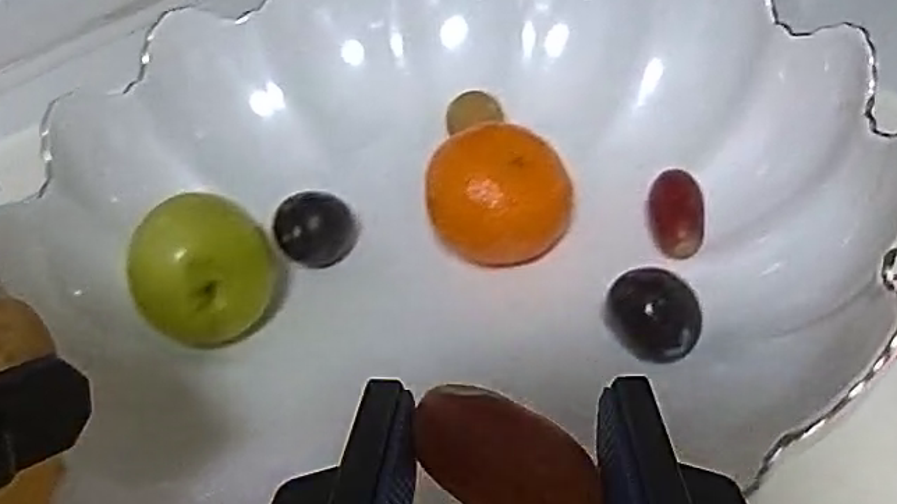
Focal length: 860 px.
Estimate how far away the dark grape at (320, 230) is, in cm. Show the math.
True size ≈ 2.9 cm
Opposite edges: (274, 215), (356, 243)
Size in the image = sqrt((356 - 274)^2 + (243 - 215)^2) = 87 px
Depth = focal length * true size / size in the image = 860 * 2.9 / 87 = 28.7 cm
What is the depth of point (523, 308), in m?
0.273
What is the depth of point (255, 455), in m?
0.238
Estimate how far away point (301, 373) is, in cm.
26.2
